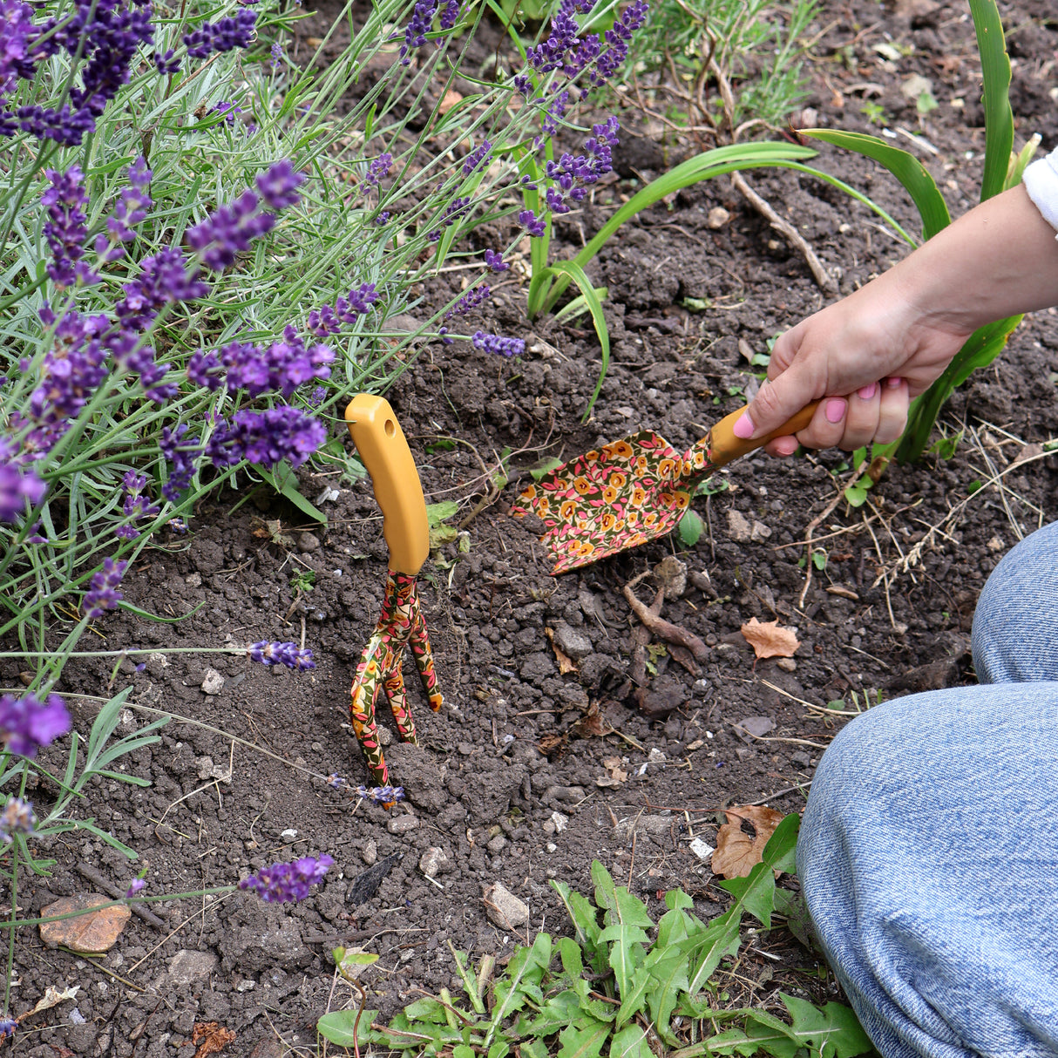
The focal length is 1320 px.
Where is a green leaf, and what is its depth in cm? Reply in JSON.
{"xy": [898, 171], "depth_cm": 96.9}
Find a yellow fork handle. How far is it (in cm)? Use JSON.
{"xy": [391, 480], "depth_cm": 76.9}
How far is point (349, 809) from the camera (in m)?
0.847
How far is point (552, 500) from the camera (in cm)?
102.1
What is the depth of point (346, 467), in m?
0.959
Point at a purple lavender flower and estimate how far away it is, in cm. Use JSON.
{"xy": [67, 227], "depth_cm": 59.1}
